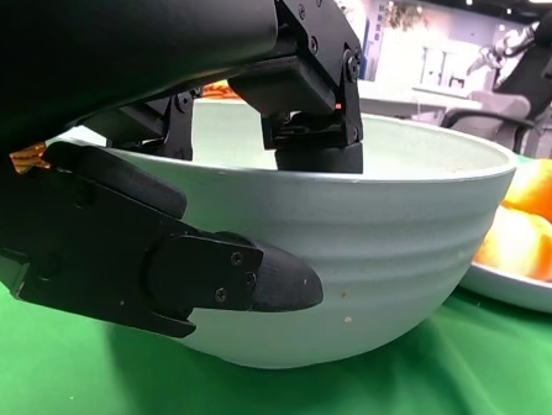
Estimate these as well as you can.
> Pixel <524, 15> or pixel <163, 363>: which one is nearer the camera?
pixel <163, 363>
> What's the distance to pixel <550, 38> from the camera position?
188.8 cm
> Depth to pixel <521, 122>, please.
171.5 cm
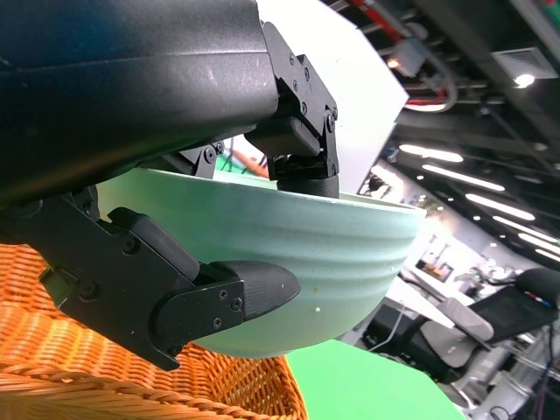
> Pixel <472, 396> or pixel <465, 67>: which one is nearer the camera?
pixel <472, 396>
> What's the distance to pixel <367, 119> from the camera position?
134.3 cm
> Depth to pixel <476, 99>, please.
348.5 cm
